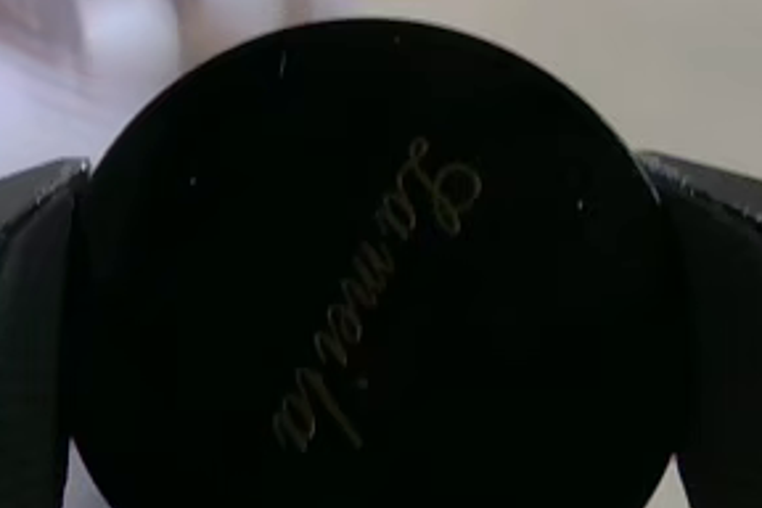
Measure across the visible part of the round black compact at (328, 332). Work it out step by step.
Actual size ~ 4.8 cm
Edge pixels: (72, 332), (683, 332)
Apparent size = 683 - 72 = 611 px
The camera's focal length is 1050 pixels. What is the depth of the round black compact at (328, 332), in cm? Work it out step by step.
Distance = focal length * actual size / apparent size = 1050 * 4.8 / 611 = 8.2 cm
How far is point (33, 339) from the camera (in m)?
0.077
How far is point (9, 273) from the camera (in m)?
0.072
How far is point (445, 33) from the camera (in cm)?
8.8
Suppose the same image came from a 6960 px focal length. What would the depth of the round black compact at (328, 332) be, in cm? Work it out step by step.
Distance = focal length * actual size / apparent size = 6960 * 4.8 / 611 = 54.7 cm
